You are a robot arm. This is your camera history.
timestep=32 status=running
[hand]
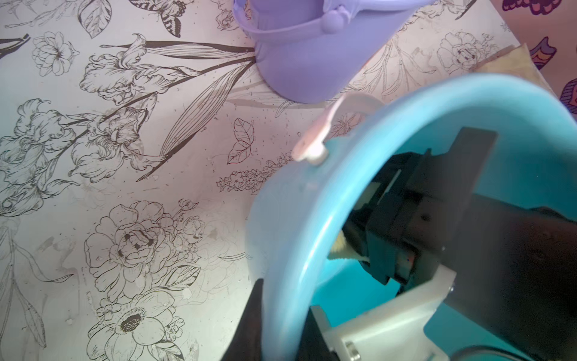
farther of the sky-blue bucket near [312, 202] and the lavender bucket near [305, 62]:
lavender bucket
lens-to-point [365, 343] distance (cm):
8.9
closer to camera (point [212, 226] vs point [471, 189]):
point [471, 189]
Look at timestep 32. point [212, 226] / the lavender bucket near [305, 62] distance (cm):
22.0
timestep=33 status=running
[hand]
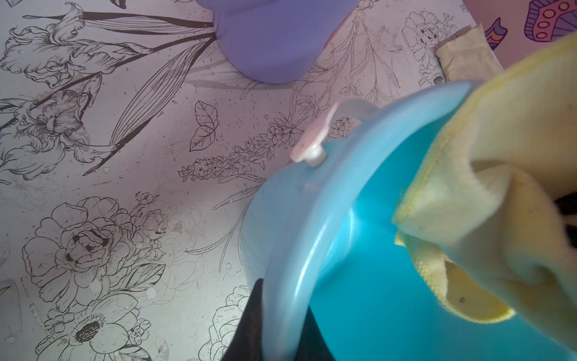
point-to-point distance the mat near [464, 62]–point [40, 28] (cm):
65.8
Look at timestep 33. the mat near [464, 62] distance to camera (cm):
38.2
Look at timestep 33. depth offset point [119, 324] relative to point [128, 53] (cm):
-4.2
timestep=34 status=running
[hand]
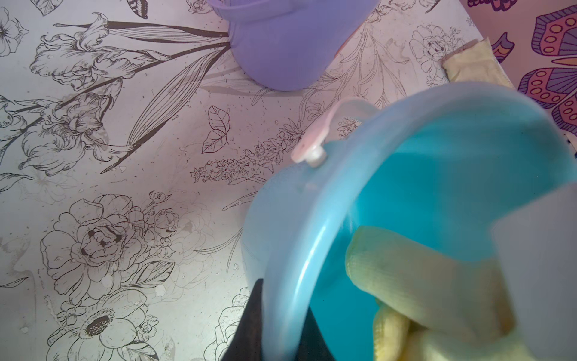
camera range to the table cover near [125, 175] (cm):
24.8
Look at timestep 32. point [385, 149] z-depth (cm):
6.1
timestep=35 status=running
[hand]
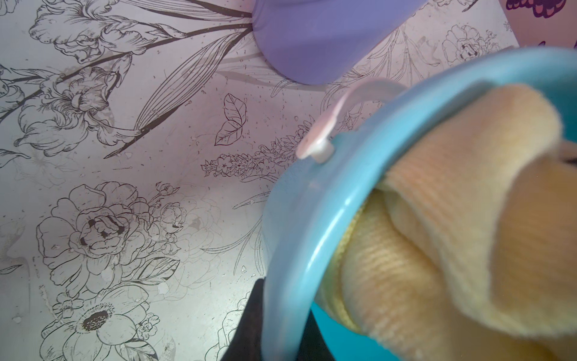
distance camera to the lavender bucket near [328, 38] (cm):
19.3
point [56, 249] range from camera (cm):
20.5
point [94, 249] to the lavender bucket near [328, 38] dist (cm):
31.1
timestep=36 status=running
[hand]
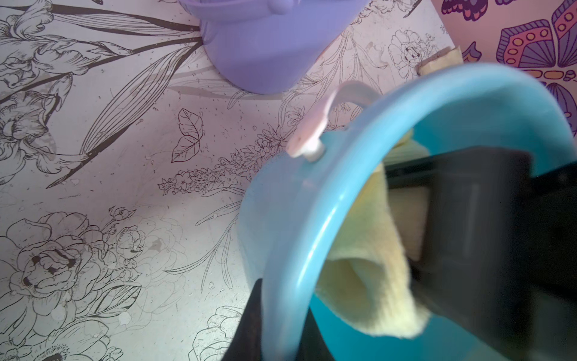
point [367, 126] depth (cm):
6.4
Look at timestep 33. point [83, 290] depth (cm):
21.8
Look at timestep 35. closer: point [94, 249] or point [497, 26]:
point [94, 249]
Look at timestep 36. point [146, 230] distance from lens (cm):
22.7
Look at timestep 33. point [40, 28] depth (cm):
24.5
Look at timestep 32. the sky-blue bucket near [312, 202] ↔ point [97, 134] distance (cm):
33.1
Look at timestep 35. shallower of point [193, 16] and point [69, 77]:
point [69, 77]
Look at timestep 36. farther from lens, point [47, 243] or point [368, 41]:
point [368, 41]
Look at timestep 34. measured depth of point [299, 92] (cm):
31.5
